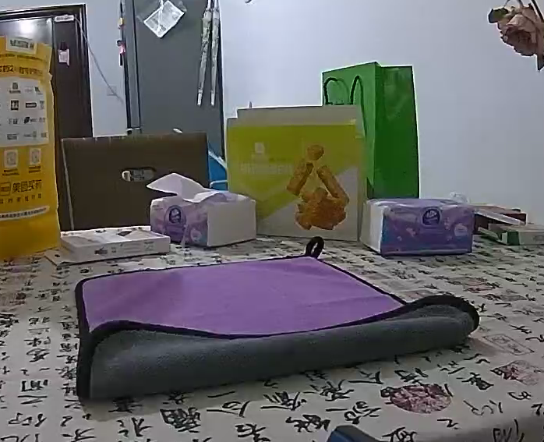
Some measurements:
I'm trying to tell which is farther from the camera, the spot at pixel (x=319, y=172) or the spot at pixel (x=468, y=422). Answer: the spot at pixel (x=319, y=172)
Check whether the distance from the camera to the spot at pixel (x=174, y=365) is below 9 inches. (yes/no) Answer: no
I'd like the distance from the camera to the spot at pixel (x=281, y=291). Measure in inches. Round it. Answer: approx. 22 inches
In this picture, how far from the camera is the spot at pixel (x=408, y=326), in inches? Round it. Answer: approx. 16 inches
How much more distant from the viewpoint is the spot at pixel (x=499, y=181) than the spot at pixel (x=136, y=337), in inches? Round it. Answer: approx. 33 inches
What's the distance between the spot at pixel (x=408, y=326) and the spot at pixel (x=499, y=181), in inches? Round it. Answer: approx. 36 inches
